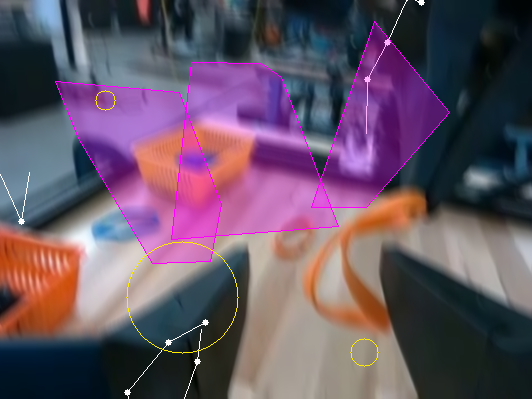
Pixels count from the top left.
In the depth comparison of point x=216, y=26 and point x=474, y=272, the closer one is point x=474, y=272.
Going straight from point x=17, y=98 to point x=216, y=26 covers 3581 millimeters.
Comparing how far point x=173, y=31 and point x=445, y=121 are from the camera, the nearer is point x=445, y=121.
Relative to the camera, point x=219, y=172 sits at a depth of 485 millimeters.
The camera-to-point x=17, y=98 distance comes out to 2990 millimeters.
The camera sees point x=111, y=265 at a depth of 365 millimeters.
